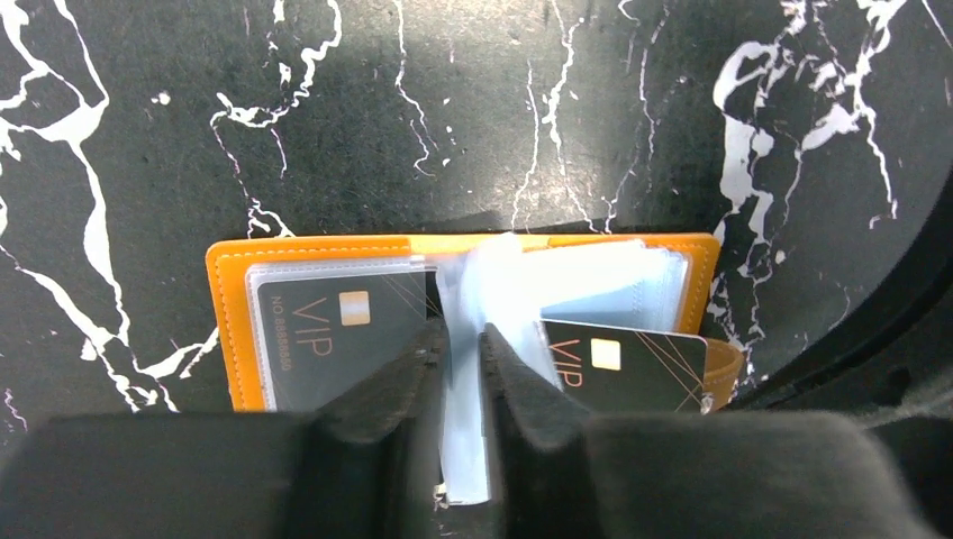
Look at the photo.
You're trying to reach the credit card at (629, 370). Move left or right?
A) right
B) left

A) right

